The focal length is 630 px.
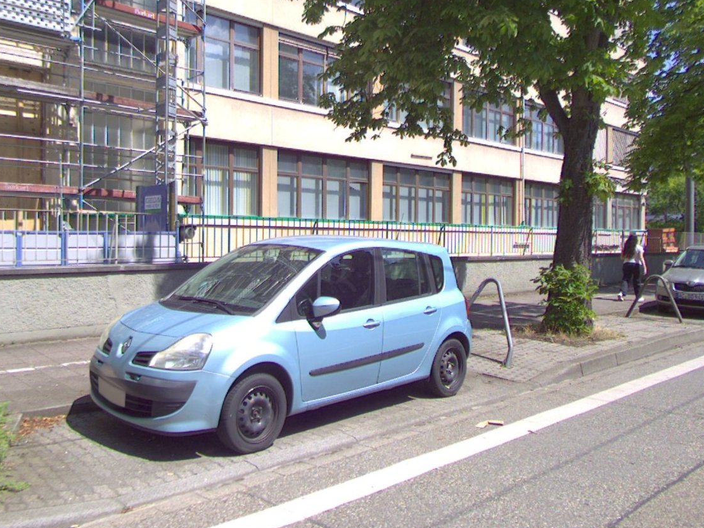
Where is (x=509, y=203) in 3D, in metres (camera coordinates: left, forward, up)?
(-8.33, 35.08, 3.19)

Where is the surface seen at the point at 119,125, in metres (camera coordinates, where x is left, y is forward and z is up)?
(5.67, 14.70, 3.24)

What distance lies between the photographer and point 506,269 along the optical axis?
1627 cm

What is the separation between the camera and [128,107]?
43.7ft

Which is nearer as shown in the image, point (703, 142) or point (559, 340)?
point (559, 340)

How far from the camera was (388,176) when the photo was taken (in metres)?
27.7

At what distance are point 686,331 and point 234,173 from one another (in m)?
15.0

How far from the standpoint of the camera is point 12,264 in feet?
30.2

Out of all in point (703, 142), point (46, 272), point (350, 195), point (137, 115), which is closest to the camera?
point (46, 272)

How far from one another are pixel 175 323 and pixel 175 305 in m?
0.37

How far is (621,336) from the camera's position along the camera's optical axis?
9778 mm

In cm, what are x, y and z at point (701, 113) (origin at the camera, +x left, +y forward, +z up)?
(-1077, 2083, 452)

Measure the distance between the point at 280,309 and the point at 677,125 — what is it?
18896 mm

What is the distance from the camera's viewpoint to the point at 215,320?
184 inches

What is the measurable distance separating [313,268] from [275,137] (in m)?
17.7

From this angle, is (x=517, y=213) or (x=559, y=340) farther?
(x=517, y=213)

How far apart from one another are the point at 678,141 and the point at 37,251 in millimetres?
21074

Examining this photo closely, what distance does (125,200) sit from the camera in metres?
14.1

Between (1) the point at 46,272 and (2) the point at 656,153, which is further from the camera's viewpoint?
(2) the point at 656,153

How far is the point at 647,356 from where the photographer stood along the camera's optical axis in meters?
9.18

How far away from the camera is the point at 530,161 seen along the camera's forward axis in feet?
116

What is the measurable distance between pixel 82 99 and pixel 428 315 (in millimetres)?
9671

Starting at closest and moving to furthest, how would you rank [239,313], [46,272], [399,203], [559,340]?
[239,313] < [46,272] < [559,340] < [399,203]
